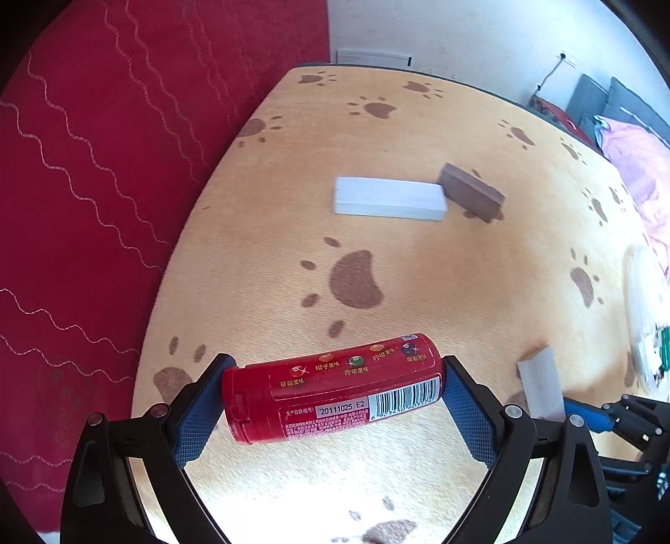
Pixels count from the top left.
Which is further off, the point at column 241, row 239 or the point at column 257, row 98?
The point at column 257, row 98.

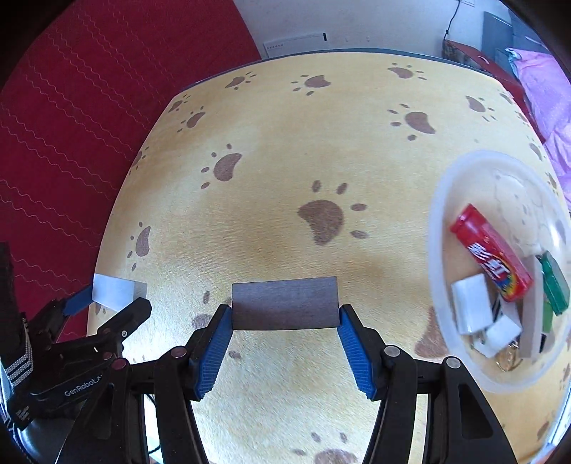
Which is further off, the point at column 251, row 182 or the point at column 146, row 207?
The point at column 146, row 207.

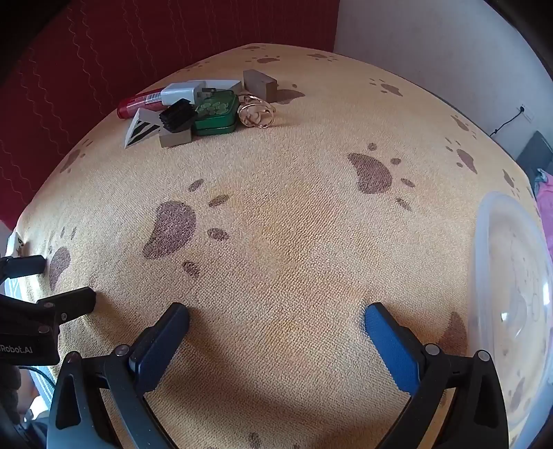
Which is further off, the point at column 174, row 144 or the point at column 146, row 246?
The point at column 174, row 144.

